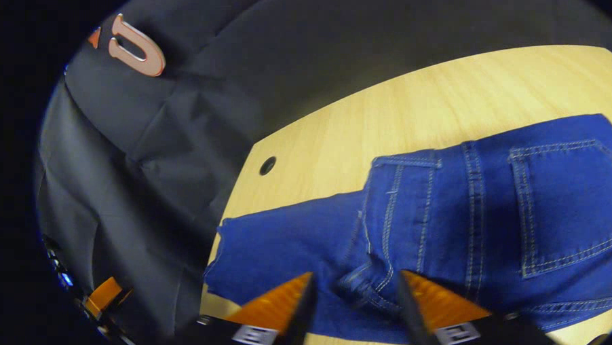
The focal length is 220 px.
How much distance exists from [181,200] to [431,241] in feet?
2.103

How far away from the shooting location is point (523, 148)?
0.105 meters

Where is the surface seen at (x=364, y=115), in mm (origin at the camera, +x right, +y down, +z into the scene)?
(93, -108, 341)

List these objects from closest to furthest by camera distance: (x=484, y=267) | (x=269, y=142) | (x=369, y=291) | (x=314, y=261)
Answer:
(x=484, y=267) < (x=369, y=291) < (x=314, y=261) < (x=269, y=142)

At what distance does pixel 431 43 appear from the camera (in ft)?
0.860

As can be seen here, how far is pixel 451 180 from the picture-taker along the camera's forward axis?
13.5 cm

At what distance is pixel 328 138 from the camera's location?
36.8 cm

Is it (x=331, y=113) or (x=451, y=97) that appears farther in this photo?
(x=331, y=113)

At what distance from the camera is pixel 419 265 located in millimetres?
116

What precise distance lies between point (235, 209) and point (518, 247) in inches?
19.28

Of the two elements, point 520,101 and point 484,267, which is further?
point 520,101

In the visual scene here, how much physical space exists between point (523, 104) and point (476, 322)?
0.281 m

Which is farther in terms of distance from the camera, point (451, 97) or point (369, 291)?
point (451, 97)

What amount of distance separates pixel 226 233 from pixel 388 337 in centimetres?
35.1

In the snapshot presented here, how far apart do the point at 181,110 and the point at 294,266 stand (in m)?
0.480

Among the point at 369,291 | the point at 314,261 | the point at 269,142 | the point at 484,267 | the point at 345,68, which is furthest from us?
the point at 269,142

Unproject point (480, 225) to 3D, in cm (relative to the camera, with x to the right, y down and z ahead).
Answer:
(11.1, 3.8, 10.4)

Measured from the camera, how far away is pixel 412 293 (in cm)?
9.1

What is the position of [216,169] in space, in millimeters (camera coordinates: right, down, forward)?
(-258, -12, 589)

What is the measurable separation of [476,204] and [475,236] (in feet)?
0.087

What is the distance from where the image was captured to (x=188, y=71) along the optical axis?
371 mm

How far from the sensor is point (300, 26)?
0.285 metres

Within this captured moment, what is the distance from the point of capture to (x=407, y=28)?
0.251m
